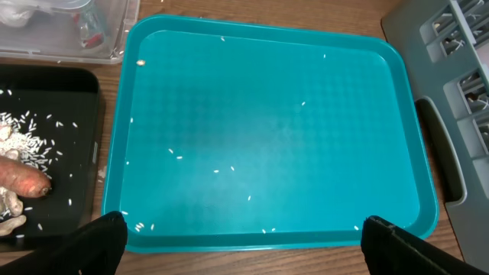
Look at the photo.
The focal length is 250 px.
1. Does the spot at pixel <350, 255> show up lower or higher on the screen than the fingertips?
The spot at pixel <350, 255> is lower in the 2D image.
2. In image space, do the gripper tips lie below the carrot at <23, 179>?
Yes.
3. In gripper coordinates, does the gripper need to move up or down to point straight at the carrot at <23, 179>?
The gripper should go down.
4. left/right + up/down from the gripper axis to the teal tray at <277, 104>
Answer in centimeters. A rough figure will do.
You'd move 5 centimeters right and 4 centimeters down.
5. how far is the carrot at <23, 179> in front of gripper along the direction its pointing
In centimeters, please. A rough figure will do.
The carrot at <23, 179>: 13 centimeters.
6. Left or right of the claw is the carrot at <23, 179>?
Looks like left.
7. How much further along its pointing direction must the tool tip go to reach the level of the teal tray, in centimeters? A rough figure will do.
Still 26 centimeters.
